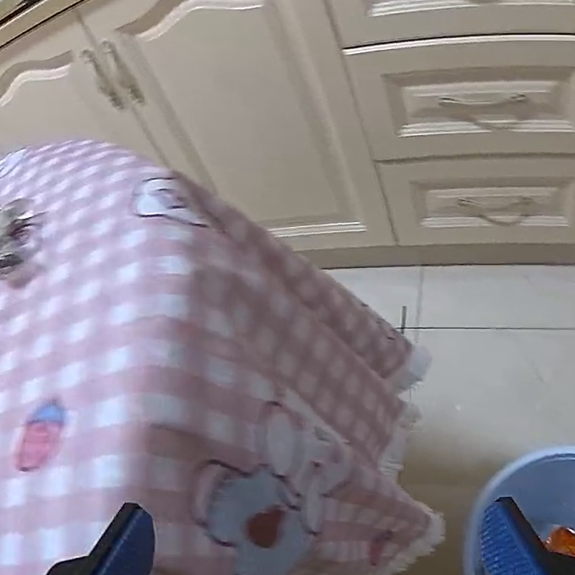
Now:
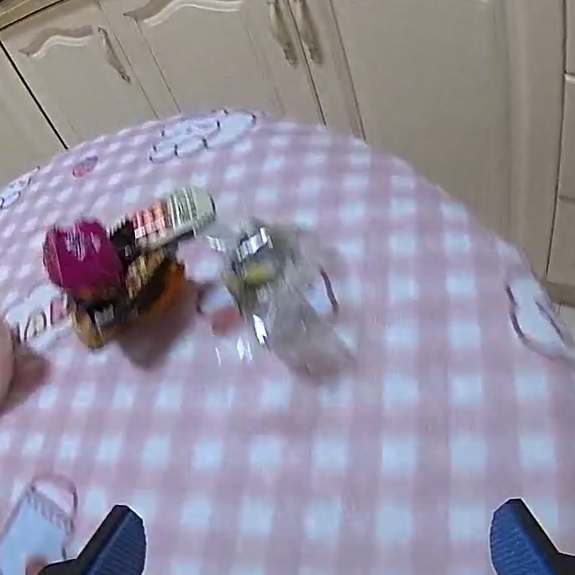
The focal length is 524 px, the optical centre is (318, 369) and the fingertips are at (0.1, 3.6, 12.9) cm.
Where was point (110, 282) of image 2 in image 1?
out of view
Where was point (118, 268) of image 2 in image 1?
out of view
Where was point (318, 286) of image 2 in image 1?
[32, 234]
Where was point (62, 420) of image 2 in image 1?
out of view
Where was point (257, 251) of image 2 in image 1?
out of view
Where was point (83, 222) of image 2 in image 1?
out of view
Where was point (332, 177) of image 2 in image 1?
[58, 169]
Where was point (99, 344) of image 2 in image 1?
out of view
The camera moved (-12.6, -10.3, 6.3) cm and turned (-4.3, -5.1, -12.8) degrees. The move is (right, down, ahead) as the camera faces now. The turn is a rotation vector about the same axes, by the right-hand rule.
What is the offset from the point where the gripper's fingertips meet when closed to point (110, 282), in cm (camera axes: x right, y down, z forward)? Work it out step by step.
In image 1: out of view, so can't triangulate
Depth by eye ~ 21.8 cm
Right of the camera ~ -9.3 cm
Down from the camera ~ -3.9 cm
Offset = (right, down, depth) - fingertips = (-9.3, -3.9, 21.8) - (0.1, 3.6, 12.9) = (-9.4, -7.5, 8.9) cm
Is that point where the fingertips would close? no
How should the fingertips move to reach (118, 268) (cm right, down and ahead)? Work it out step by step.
In image 1: out of view, so can't triangulate
Depth by eye ~ 22.1 cm
Right of the camera ~ -9.0 cm
Down from the camera ~ -4.5 cm
Offset = (right, down, depth) - fingertips = (-9.0, -4.5, 22.1) - (0.1, 3.6, 12.9) = (-9.1, -8.1, 9.2) cm
Is that point where the fingertips would close? no
